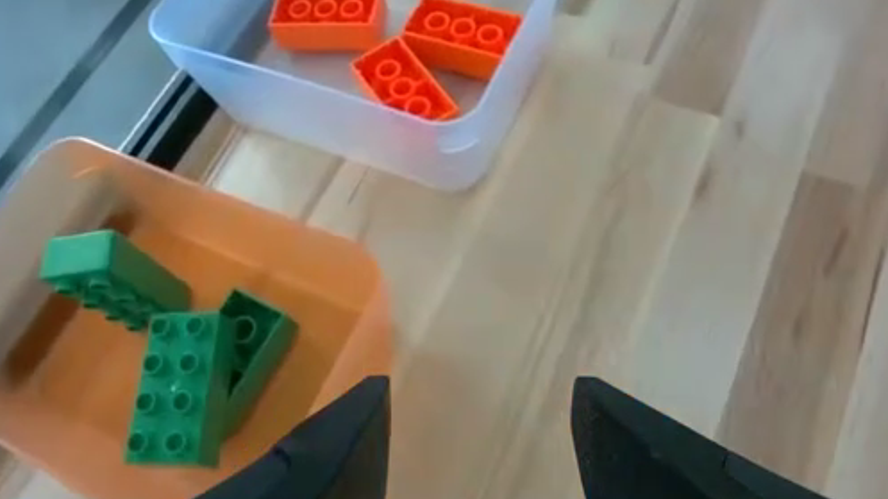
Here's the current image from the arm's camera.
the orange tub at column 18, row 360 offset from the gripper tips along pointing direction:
6.5 inches
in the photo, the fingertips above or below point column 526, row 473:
above
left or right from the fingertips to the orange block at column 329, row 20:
left
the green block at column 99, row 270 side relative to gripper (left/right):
left
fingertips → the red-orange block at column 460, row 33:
10.6 inches
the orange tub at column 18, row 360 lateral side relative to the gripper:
left
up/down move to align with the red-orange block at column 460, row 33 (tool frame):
3.5 inches up
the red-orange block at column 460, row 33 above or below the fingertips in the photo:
above
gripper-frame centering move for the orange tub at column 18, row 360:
8.8 inches left; 2.7 inches down
